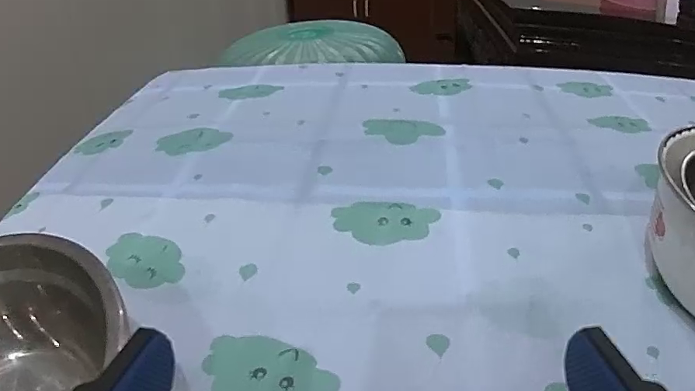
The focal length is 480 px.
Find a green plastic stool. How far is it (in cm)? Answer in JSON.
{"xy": [317, 42], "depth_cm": 115.2}
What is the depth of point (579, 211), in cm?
30.1
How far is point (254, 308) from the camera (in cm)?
24.2
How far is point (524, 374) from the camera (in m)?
0.201
